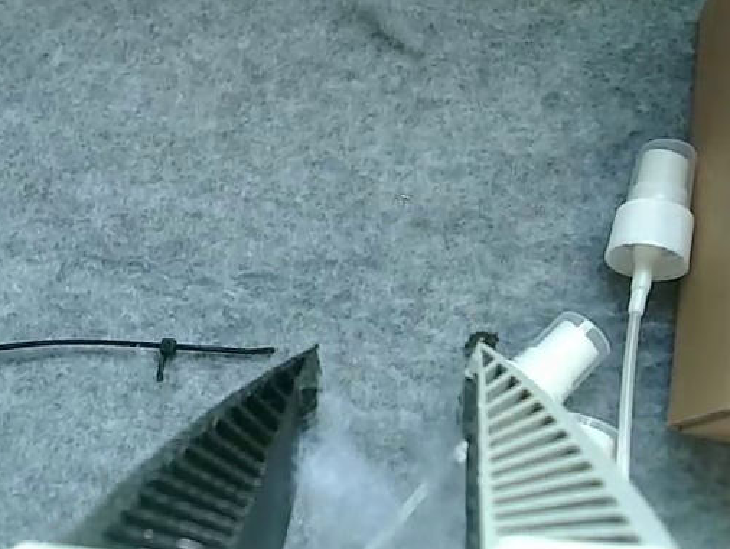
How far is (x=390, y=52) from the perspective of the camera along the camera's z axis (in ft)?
0.80

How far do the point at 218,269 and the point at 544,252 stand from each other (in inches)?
4.24

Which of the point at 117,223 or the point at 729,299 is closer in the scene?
the point at 729,299

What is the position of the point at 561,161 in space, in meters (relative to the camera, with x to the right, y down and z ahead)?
(0.067, -0.038, 0.224)

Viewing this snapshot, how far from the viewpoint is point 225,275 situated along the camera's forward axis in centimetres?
21.7

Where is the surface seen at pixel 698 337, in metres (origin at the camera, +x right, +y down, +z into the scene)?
(0.090, 0.017, 0.181)

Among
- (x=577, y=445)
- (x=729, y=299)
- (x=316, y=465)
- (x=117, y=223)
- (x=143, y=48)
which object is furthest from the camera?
(x=143, y=48)

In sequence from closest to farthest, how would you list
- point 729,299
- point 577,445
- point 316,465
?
1. point 577,445
2. point 729,299
3. point 316,465

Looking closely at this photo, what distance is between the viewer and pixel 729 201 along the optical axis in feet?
0.59

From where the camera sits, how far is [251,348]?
20.8 cm

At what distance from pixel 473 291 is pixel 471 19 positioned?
106mm

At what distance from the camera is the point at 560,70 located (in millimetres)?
236

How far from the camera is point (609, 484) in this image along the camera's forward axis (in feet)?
0.29

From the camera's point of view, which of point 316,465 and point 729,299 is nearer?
point 729,299

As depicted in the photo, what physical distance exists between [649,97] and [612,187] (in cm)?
3.8

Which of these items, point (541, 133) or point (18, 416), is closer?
point (18, 416)

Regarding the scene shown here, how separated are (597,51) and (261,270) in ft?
0.47

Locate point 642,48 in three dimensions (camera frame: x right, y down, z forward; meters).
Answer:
(0.099, -0.080, 0.237)

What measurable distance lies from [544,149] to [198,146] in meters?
0.12

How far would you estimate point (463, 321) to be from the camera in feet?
0.68

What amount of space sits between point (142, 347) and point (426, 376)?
0.303 ft

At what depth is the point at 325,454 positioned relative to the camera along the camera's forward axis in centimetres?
19.6

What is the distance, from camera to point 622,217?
20.1 cm
